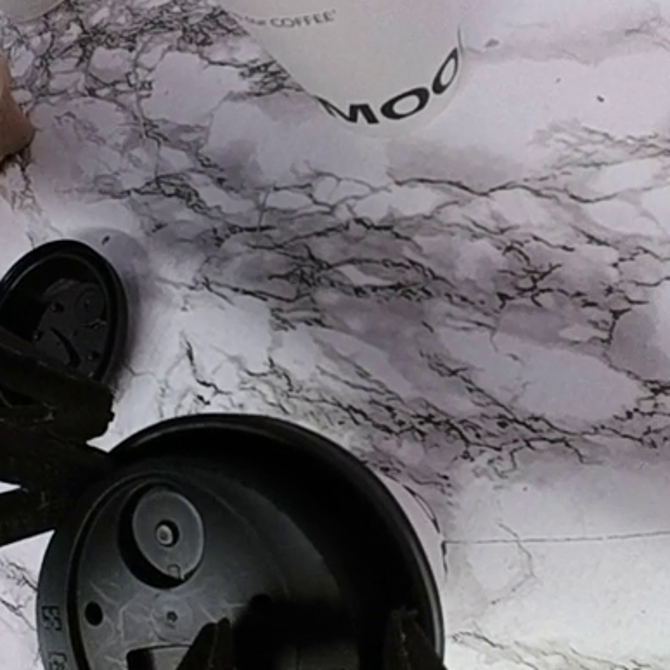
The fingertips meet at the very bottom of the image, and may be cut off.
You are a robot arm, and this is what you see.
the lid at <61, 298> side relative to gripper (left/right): left
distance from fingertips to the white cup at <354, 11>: 16 centimeters
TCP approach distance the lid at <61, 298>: 20 centimeters
